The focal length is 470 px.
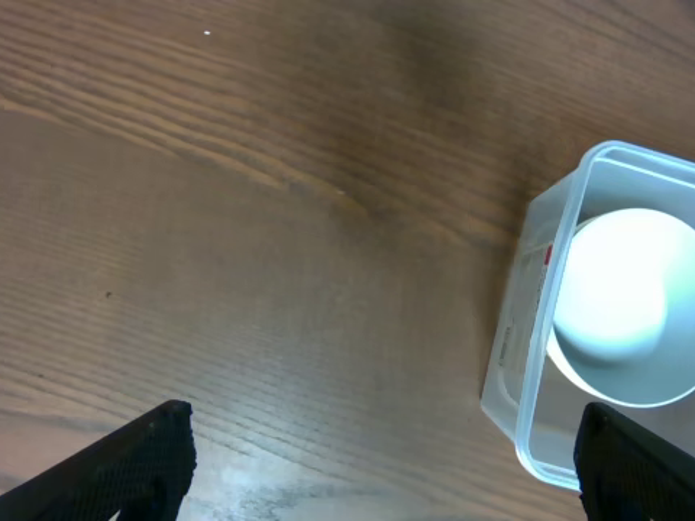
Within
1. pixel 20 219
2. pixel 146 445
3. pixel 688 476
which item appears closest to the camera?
pixel 688 476

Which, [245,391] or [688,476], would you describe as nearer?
[688,476]

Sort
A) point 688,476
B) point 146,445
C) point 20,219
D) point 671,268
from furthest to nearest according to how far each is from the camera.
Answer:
point 20,219 → point 671,268 → point 146,445 → point 688,476

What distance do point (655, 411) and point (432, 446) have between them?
0.169 metres

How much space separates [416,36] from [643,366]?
11.12 inches

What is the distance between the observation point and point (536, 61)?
350 mm

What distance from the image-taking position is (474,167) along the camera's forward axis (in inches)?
13.42

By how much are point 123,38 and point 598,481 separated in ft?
1.255

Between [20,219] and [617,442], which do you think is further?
[20,219]

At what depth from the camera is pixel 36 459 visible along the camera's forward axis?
0.313 m

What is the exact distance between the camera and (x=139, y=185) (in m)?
0.331

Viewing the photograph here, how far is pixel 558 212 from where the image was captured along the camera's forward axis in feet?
0.829

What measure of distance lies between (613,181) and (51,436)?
1.279 ft

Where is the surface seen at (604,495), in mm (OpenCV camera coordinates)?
(44, 40, 76)

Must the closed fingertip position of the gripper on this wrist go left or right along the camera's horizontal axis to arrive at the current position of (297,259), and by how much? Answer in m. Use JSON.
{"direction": "left", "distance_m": 0.040}

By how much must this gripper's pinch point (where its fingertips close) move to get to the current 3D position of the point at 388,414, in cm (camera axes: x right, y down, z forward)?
(2.3, 7.3, 22.8)

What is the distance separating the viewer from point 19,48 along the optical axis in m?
0.336

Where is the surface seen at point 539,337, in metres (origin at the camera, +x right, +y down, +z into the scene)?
(0.096, 0.039, 0.229)

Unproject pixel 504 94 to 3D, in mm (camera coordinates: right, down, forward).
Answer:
(119, -125, 347)

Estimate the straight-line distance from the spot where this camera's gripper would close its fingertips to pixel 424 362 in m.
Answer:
0.240

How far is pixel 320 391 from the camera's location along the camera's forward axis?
323 mm

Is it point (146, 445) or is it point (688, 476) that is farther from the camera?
point (146, 445)

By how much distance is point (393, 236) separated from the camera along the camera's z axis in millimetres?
334

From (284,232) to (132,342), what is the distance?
0.124 m

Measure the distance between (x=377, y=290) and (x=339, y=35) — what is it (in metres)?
0.189

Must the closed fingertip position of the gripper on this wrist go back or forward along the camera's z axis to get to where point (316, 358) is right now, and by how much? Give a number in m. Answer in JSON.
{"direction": "forward", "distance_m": 0.230}

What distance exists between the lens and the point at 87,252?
326 millimetres
